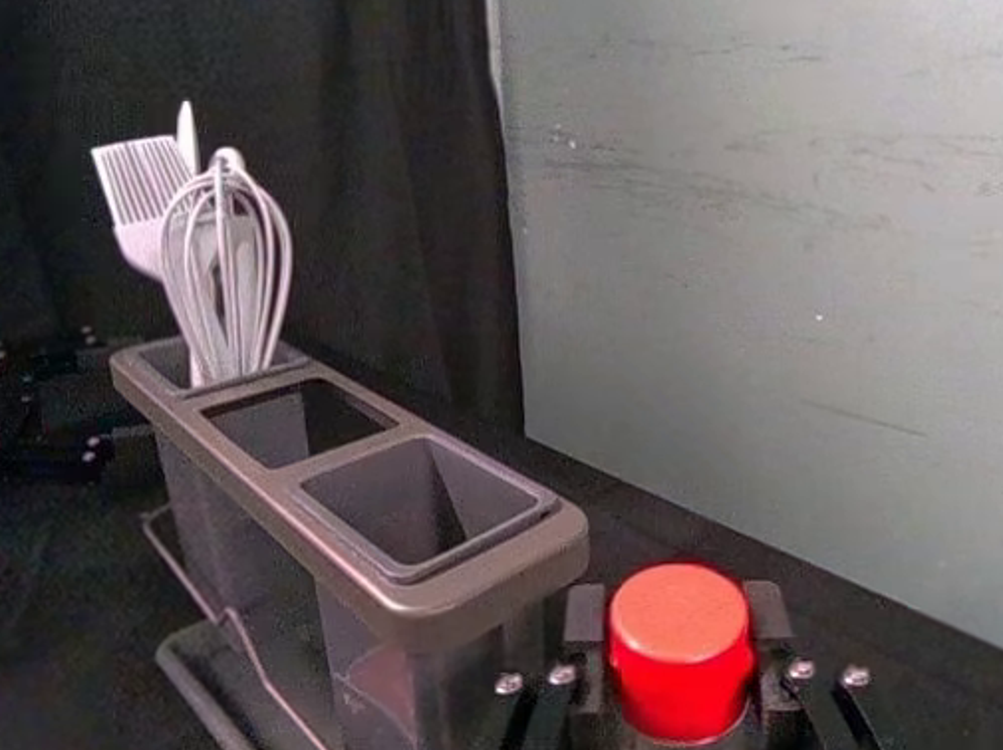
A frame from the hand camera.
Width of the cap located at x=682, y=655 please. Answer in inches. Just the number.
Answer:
1.0
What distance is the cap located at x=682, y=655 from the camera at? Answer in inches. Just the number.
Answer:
5.2
